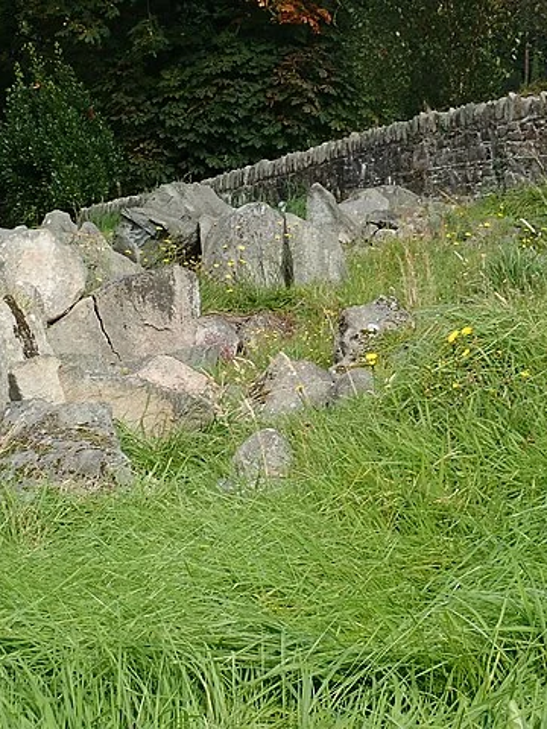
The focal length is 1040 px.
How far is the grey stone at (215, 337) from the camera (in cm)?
670.7
